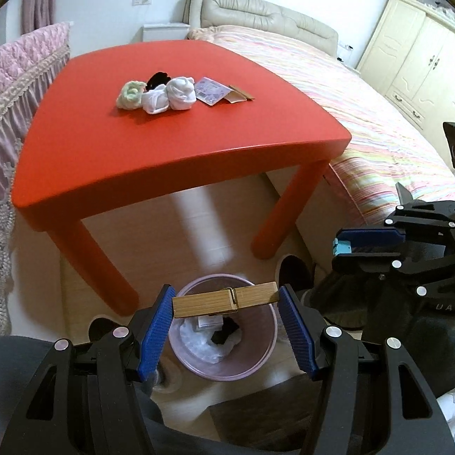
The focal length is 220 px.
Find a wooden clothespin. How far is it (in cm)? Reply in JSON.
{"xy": [225, 300], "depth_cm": 11.6}
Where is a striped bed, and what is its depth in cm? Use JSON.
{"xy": [382, 123], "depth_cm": 69.5}
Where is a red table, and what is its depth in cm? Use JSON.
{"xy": [190, 147], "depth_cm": 20.3}
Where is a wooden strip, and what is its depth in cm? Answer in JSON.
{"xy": [242, 93], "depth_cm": 29.3}
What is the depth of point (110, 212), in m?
0.668
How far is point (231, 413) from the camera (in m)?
0.354
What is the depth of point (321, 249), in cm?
59.1
